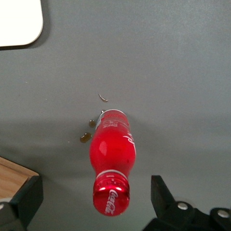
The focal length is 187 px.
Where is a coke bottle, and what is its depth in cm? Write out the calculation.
Position in the image: (112, 153)
Edge pixels: (90, 162), (134, 162)
Span in pixels = 134 − 90 = 44 px
Real span ≈ 4.4 cm
Distance = focal length × real span ÷ span in pixels = 187 × 4.4 ÷ 44 = 18.7 cm
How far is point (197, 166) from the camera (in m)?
0.33
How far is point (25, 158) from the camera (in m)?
0.33
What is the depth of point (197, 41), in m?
0.27
